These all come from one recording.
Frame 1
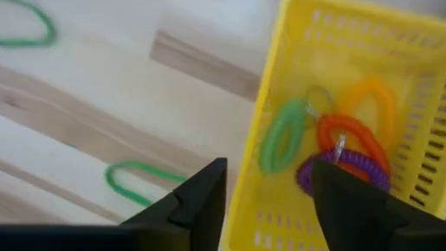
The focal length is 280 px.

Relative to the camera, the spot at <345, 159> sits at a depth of 18 centimeters.
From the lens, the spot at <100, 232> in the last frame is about 4 centimeters away.
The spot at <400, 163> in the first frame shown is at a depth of 18 centimeters.
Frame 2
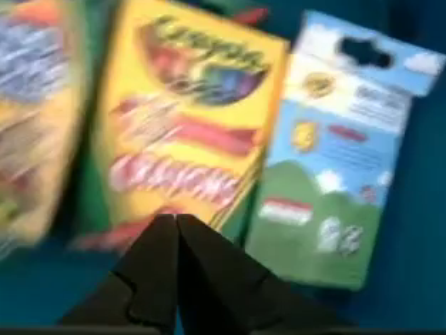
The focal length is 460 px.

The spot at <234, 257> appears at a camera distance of 8 centimeters.
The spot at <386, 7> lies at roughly 26 centimeters from the camera.
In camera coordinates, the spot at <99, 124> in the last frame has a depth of 16 centimeters.
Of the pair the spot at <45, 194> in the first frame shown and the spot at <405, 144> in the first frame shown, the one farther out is the spot at <45, 194> in the first frame shown.
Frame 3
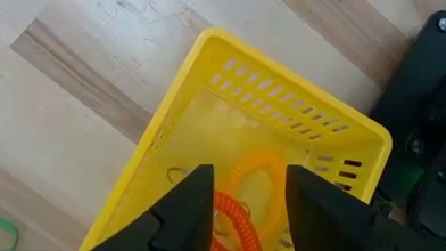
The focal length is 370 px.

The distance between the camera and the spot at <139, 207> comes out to 22 centimeters.
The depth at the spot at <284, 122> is 23 centimeters.
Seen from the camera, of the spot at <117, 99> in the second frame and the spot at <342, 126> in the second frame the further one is the spot at <342, 126> in the second frame.
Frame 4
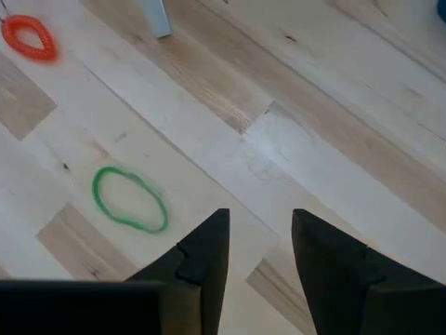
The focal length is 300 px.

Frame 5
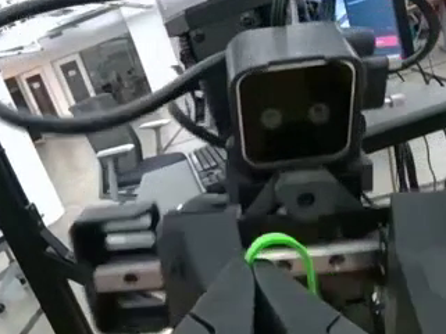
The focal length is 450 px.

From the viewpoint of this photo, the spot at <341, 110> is 16 centimeters away.
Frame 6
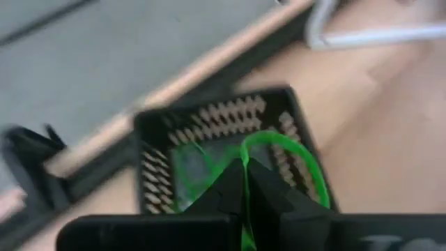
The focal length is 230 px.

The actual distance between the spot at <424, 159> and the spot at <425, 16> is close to 18 centimeters.
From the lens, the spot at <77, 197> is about 16 centimeters away.
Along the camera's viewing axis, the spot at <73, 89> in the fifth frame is 496 centimeters out.
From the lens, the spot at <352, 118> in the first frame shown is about 19 centimeters away.
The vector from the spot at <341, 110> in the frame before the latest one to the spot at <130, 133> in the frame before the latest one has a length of 306 centimeters.
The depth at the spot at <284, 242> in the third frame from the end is 24 centimeters.
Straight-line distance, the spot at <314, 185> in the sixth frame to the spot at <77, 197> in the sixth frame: 17 centimeters.
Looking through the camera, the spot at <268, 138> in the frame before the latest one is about 16 centimeters away.
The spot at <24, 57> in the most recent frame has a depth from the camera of 121 centimeters.
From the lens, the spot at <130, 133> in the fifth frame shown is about 313 centimeters away.
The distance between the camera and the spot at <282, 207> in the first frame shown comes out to 21 centimeters.
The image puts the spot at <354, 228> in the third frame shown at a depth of 7 centimeters.
